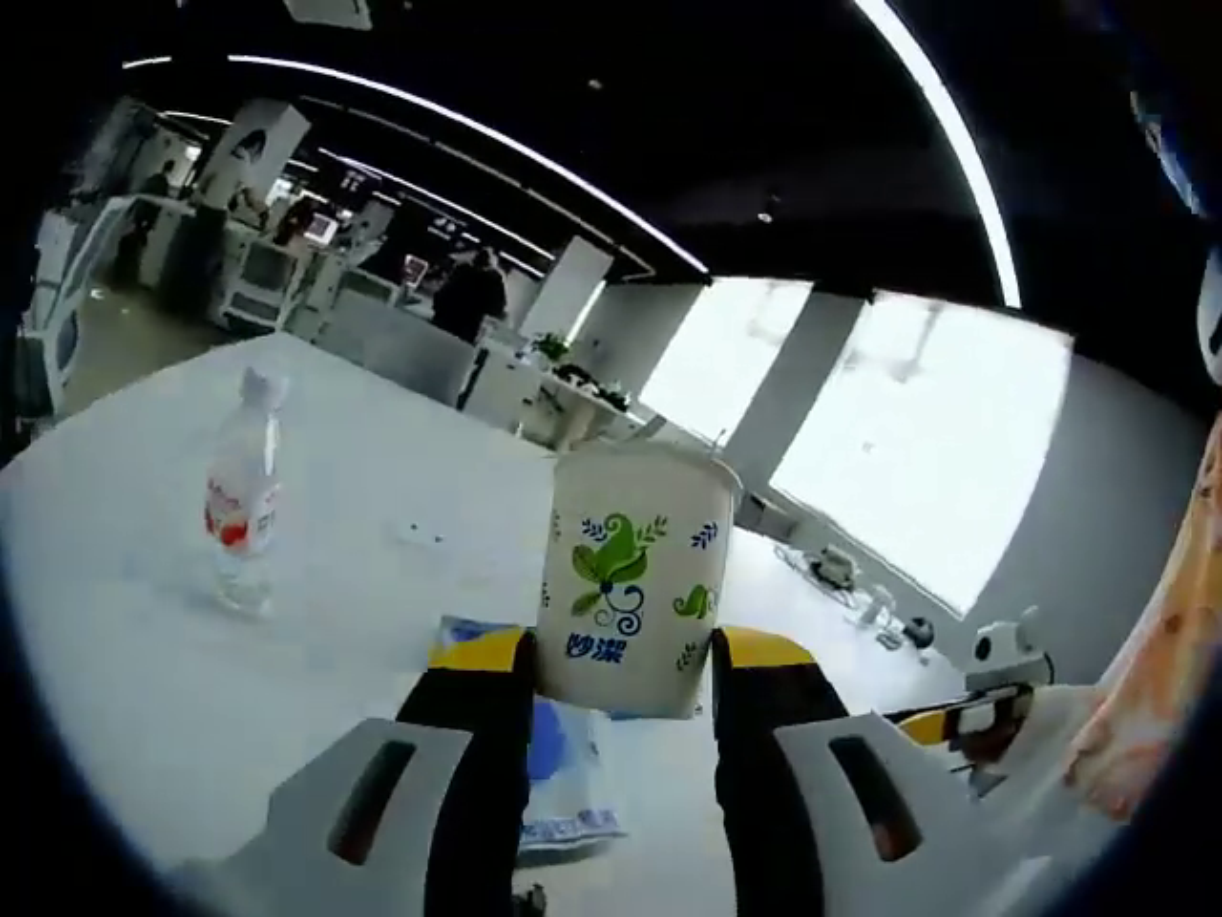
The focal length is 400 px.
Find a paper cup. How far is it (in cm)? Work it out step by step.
Position in the image: (642, 511)
Edge pixels: (545, 561), (718, 594)
Size in the image = sqrt((718 - 545)^2 + (594 - 561)^2) = 176 px
Physical size ≈ 5.0 cm
Distance = focal length * physical size / size in the image = 400 * 5.0 / 176 = 11.4 cm
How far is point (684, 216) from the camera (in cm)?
375.8
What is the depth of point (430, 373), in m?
0.976
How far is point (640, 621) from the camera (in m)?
0.098
